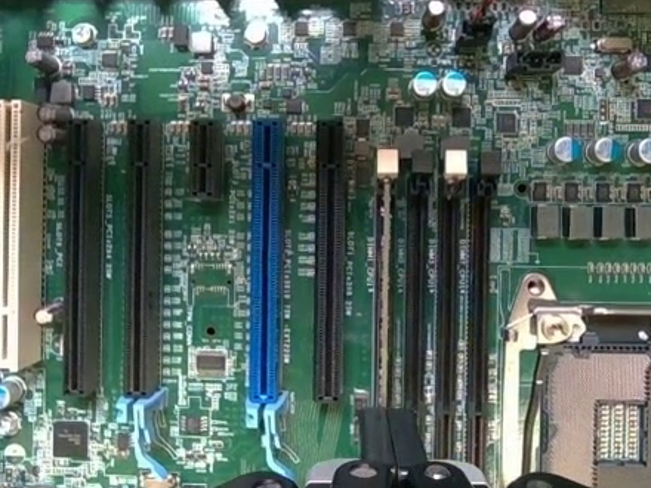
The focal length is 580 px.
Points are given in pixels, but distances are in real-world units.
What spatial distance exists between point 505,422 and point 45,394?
155 millimetres

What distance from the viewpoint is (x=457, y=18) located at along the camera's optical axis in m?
0.19

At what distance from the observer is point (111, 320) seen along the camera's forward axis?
19.9 cm

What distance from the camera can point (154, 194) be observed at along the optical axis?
19.2 centimetres

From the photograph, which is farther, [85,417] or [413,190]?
[85,417]

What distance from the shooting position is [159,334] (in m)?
0.20

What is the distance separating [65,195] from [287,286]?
7.8 cm

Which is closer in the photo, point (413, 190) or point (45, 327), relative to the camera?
point (413, 190)

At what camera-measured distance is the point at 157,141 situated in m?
0.19

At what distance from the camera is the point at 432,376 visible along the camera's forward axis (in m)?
0.19

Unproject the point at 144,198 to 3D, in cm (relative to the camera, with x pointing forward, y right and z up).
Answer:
(18.8, -5.8, 1.5)

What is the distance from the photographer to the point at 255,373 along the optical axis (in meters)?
0.19

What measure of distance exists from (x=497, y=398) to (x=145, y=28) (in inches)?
6.71

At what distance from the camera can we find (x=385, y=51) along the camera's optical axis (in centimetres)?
19.0

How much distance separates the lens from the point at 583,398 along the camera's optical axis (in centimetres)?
19.0

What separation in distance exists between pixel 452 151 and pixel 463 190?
14 mm

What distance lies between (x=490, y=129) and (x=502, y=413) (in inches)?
3.69

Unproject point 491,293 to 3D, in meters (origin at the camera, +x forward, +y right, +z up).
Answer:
(0.192, 0.055, -0.016)

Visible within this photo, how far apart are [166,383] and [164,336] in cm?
1.6

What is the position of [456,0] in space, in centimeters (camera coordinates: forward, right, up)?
(18.7, 4.3, 8.1)
